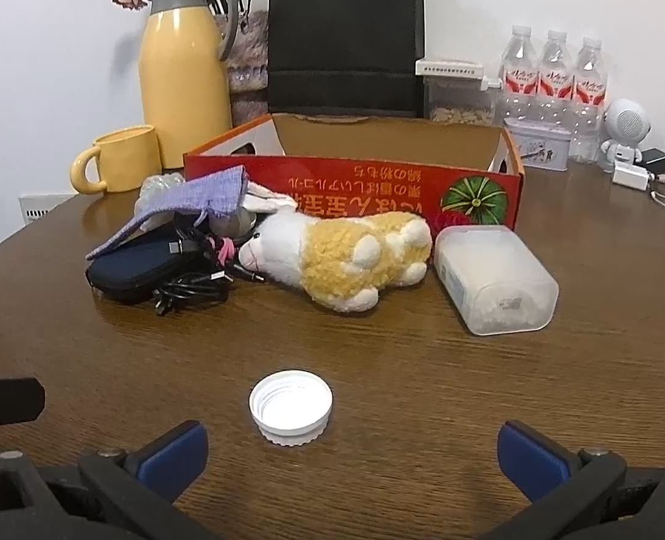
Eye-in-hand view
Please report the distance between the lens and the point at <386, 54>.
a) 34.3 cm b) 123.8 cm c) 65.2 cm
c) 65.2 cm
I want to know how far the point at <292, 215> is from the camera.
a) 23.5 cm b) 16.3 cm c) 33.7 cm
c) 33.7 cm
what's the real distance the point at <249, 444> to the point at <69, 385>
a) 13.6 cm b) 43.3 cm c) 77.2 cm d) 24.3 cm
a) 13.6 cm
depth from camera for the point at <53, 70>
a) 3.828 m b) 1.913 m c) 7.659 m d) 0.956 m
d) 0.956 m
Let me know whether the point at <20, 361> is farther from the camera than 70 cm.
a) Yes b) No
b) No
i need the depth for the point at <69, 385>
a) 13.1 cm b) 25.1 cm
b) 25.1 cm
